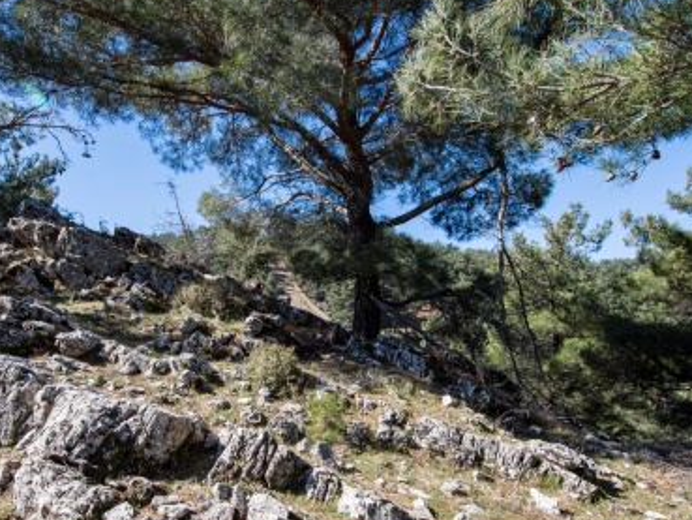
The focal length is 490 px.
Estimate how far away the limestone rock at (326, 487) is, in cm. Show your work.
Edges: (305, 485), (343, 485)
Real span ≈ 32.0 cm
Span in the image = 343 − 305 = 38 px
Distance = focal length × real span / span in the image = 490 × 32.0 / 38 = 412.6 cm
